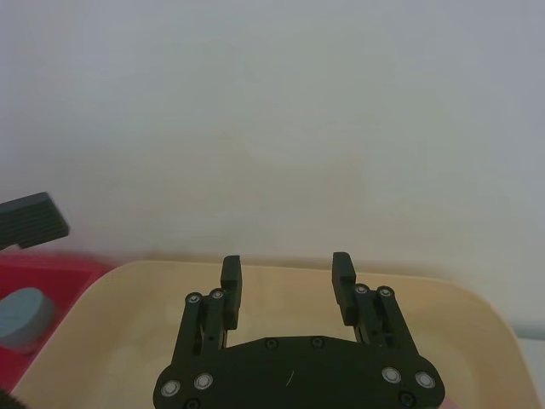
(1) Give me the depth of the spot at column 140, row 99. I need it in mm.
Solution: Roughly 222 mm from the viewpoint.
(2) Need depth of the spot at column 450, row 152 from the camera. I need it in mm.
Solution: Approximately 206 mm.
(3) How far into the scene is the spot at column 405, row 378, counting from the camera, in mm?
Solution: 99 mm or so.
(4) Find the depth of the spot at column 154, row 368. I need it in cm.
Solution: It's about 32.0 cm away.
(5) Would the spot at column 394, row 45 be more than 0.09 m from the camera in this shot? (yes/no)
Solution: Yes.
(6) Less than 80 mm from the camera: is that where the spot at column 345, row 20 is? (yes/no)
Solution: No.
